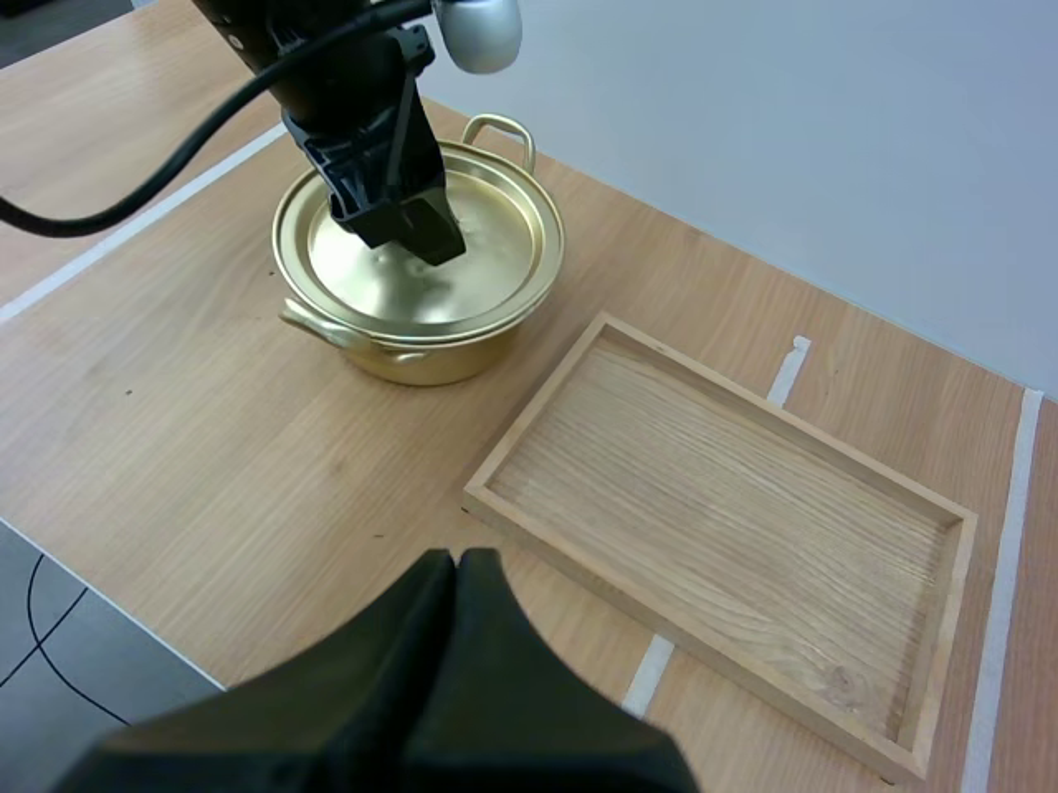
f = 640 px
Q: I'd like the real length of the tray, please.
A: Around 25.9cm
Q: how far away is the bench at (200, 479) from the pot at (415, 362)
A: Around 13.7cm
